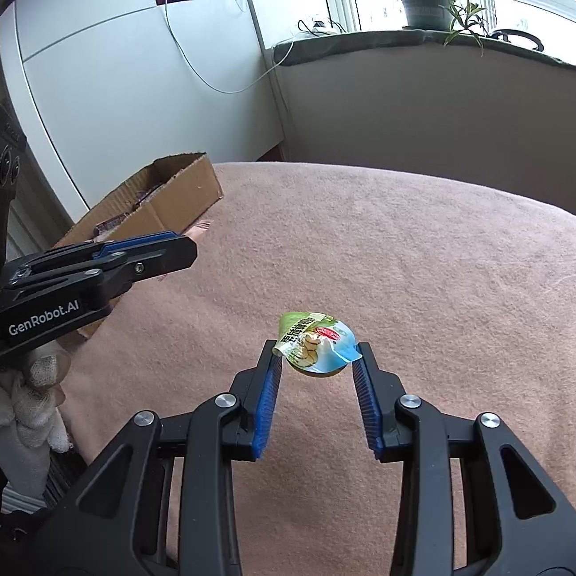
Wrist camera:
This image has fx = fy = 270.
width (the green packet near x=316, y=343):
0.034 m
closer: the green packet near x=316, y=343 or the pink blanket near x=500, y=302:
The green packet
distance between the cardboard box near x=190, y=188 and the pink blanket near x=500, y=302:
0.320 m
